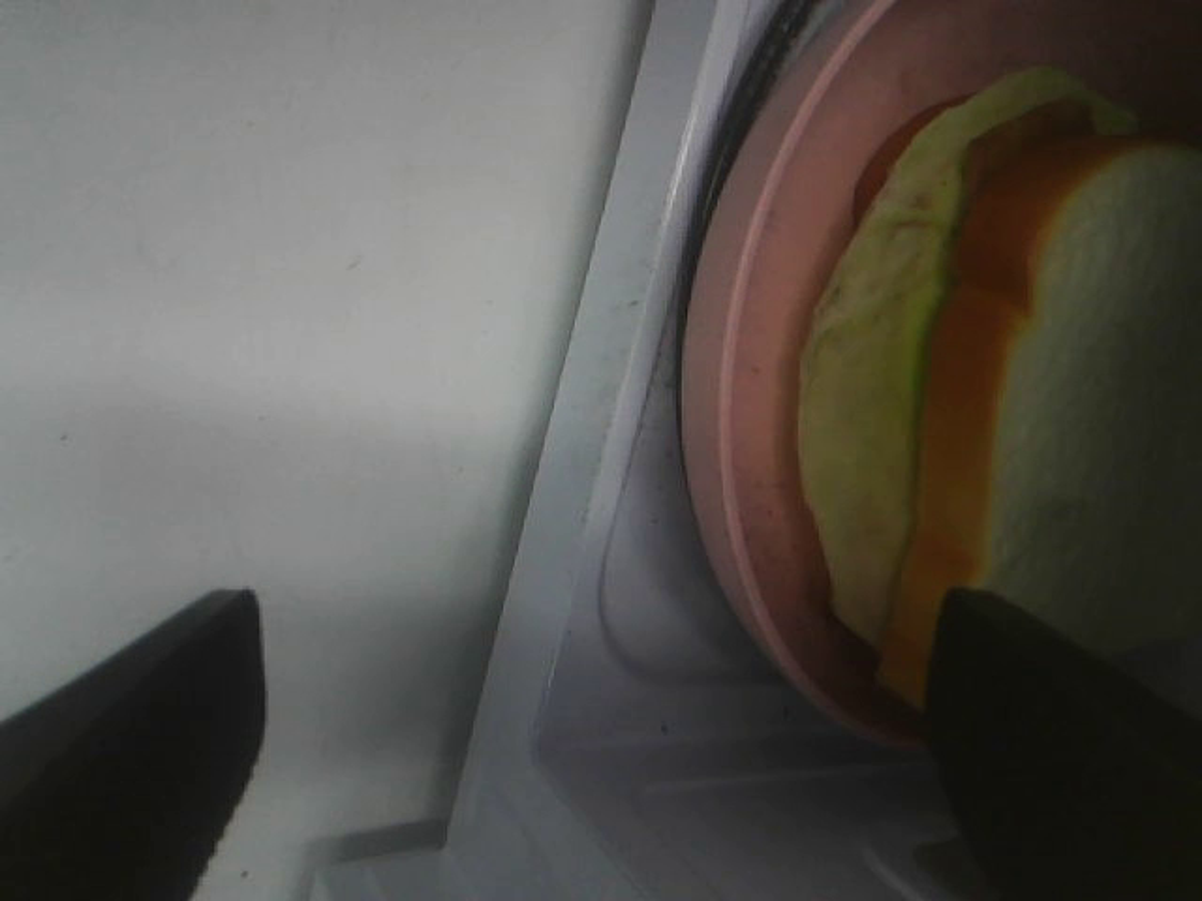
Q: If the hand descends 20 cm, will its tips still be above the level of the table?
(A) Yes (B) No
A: B
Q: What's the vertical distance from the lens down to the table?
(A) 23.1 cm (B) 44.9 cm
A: A
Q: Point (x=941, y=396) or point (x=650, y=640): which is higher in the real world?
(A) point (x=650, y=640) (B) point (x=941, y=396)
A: B
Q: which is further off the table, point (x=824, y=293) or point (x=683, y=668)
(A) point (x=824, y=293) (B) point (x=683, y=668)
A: A
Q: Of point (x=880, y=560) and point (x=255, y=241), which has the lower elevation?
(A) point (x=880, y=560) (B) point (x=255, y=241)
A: B
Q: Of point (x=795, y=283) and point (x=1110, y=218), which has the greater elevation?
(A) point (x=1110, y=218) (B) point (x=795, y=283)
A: A
